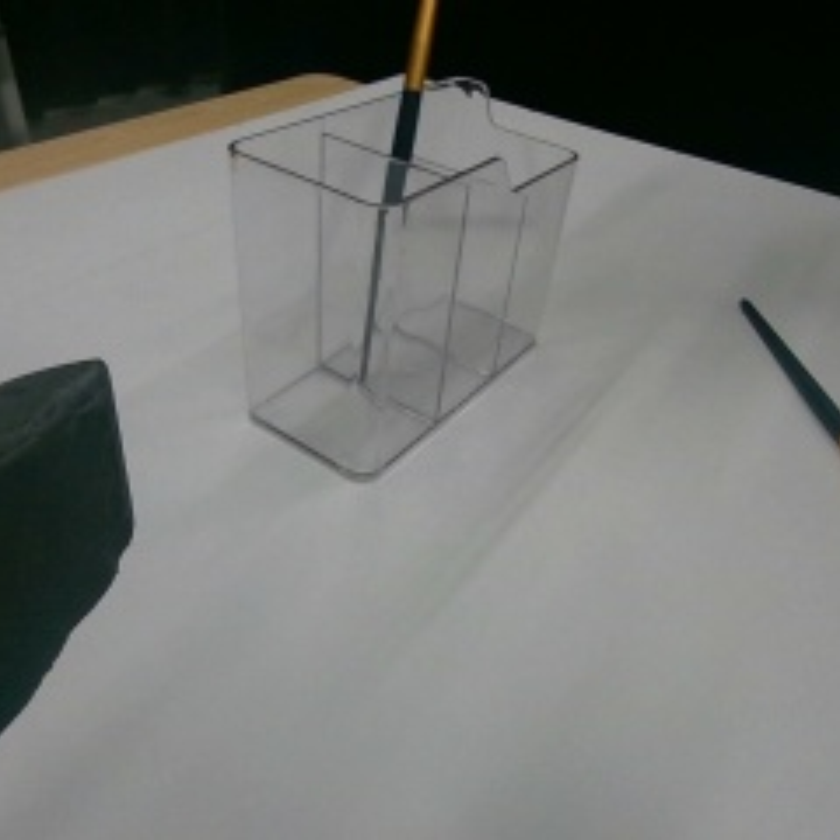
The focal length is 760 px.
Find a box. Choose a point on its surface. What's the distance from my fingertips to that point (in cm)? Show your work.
Where the fingertips would meet: pixel (481, 387), depth ≈ 10.8 cm
Box: pixel (407, 285), depth ≈ 22.6 cm
Ahead = object depth − fingertip depth = 22.6 − 10.8 = 11.8 cm
Right of the fingertips ≈ -1.7 cm
Down from the fingertips ≈ -3.6 cm
Total distance = √(ahead² + right² + down²) = √(11.8² + (-1.7)² + (-3.6)²) = 12.5 cm
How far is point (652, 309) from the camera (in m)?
0.385
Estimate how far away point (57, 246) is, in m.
0.369
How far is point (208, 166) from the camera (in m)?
0.470
